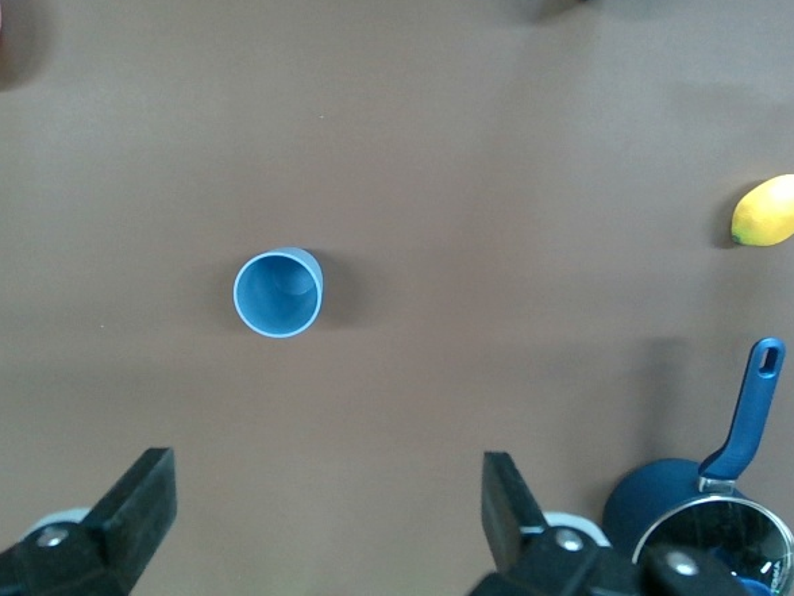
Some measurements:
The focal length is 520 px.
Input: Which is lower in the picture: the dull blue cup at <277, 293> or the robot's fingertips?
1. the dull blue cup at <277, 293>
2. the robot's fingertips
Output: 2
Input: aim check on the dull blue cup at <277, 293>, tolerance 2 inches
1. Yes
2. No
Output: 2
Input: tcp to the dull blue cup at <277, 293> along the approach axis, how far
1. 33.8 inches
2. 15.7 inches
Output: 2
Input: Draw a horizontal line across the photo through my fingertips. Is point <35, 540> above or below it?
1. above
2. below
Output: 2
